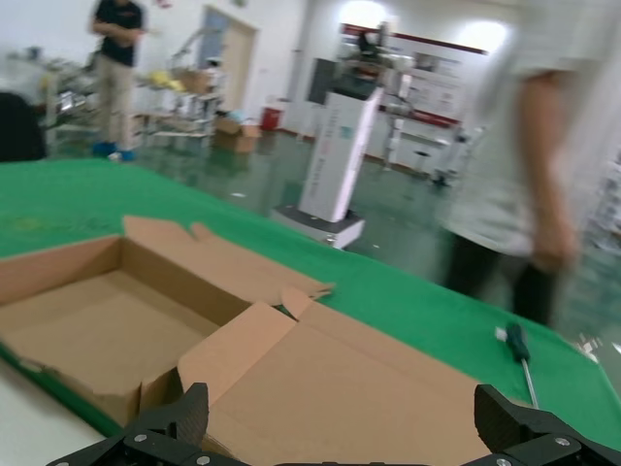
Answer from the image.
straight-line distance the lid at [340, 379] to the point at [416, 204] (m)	4.95
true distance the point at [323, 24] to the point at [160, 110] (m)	3.36
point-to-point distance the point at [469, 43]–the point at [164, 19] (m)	4.60
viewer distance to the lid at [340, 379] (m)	0.37
